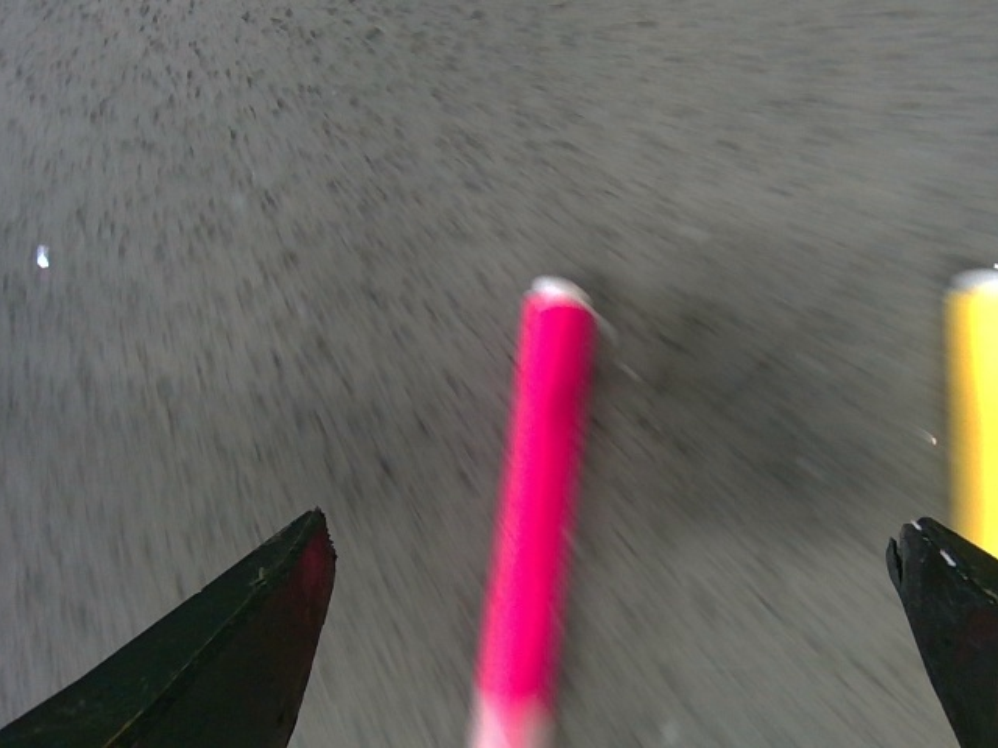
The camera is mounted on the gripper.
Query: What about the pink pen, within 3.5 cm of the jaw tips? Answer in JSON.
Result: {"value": false}
